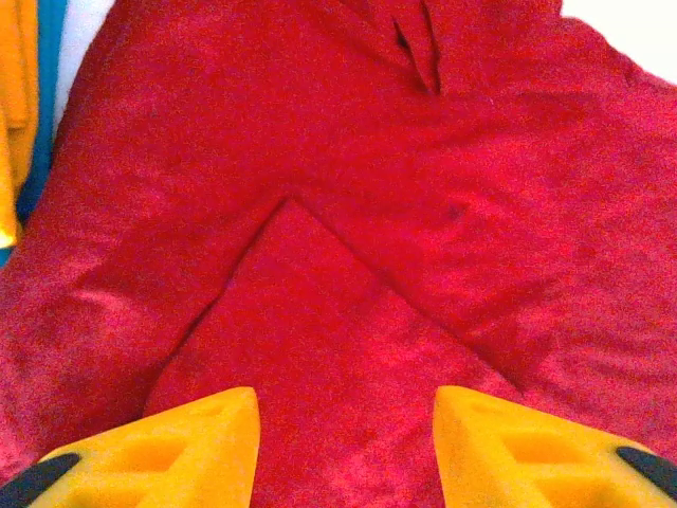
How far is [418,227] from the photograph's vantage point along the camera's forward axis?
0.211 meters

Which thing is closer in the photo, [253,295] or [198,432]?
[198,432]

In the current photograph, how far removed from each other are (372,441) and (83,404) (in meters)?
0.145

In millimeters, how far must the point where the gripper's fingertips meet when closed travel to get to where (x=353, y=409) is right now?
137

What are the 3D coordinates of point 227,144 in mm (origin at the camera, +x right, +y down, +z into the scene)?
(-47, -46, 176)

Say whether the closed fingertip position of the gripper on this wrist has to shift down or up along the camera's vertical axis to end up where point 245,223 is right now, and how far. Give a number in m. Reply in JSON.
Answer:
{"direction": "up", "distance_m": 0.048}

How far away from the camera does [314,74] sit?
18.1 centimetres

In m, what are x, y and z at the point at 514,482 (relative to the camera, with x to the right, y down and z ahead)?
(0.024, 0.031, 0.056)

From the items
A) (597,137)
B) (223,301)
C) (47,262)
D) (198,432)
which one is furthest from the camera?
(597,137)

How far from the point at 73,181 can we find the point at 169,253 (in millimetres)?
45

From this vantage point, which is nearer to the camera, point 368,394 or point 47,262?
point 47,262

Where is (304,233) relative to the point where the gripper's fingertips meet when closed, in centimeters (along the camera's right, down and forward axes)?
(-1.8, -4.4, 10.1)

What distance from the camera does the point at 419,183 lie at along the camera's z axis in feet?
0.676

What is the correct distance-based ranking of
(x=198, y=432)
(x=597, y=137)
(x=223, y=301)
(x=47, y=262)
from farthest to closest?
(x=597, y=137) > (x=223, y=301) > (x=47, y=262) > (x=198, y=432)

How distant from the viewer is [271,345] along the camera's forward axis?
0.660ft

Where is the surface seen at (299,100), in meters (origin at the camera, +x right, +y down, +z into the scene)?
(-0.017, -0.067, 0.182)

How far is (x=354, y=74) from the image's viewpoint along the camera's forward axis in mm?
186

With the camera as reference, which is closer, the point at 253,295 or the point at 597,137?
the point at 253,295

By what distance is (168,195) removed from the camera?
0.173 metres

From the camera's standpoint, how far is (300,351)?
0.206 meters

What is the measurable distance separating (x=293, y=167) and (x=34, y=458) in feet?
0.553

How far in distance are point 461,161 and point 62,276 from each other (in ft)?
0.613

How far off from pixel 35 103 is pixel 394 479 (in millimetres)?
247

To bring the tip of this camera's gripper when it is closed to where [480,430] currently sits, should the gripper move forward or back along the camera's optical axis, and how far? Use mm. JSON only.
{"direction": "back", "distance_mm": 24}

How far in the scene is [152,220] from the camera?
0.566 feet

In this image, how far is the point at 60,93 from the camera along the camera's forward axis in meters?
0.156
